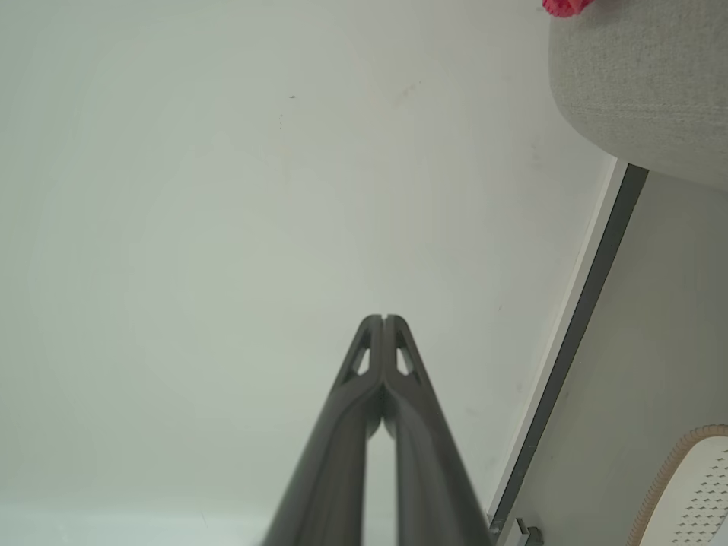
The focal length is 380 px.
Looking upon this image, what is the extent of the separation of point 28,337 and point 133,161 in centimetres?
42.5

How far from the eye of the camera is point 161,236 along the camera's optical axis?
0.652 meters

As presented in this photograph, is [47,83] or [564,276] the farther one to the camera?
[564,276]

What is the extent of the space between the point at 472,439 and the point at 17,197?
1.011 m

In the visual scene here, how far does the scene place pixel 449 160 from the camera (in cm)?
61.3

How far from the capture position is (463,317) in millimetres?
732

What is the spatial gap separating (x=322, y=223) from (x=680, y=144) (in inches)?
19.95

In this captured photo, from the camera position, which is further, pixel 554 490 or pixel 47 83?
pixel 554 490

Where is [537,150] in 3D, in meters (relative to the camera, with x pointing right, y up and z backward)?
(0.284, 0.203, -0.609)

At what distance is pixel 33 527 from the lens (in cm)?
95.3

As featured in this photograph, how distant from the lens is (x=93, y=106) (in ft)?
1.872

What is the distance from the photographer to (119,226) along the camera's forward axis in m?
0.642

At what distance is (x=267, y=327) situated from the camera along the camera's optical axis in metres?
0.730

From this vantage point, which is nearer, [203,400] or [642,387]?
[642,387]

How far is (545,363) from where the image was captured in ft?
2.563

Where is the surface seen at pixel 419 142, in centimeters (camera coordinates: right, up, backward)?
(8.7, 20.6, -60.0)

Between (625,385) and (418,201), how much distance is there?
0.501 m

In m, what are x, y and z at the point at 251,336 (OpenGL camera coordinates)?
(-0.223, -0.125, -0.736)

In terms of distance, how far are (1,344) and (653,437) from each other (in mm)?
1194

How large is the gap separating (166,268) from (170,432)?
1.337ft

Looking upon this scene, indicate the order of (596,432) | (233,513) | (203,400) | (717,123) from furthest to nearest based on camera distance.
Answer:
1. (233,513)
2. (203,400)
3. (596,432)
4. (717,123)

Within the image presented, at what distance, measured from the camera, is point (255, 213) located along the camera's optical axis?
641mm

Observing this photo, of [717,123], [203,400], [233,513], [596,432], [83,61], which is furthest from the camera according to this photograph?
[233,513]
